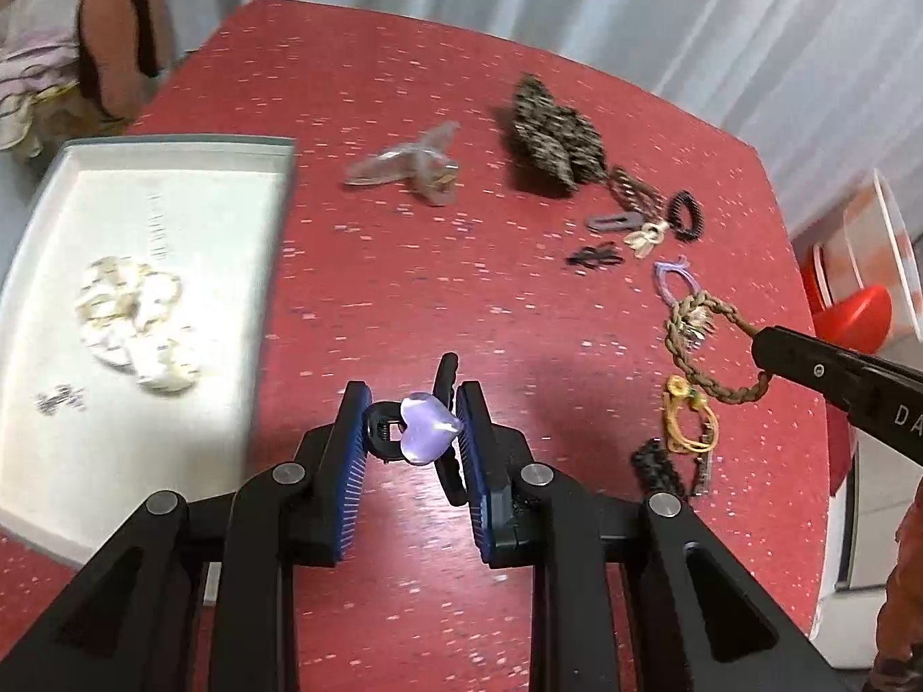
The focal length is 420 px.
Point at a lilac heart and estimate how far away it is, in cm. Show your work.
Position in the image: (434, 427)
Endpoints: (401, 449), (443, 404)
Apparent size = √((443 − 401)² + (449 − 404)²) = 62 px
True size ≈ 1.6 cm
Depth = focal length × true size ÷ apparent size = 420 × 1.6 ÷ 62 = 10.8 cm
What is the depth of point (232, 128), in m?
0.317
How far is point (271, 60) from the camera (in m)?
0.367
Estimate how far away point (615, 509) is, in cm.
7.1
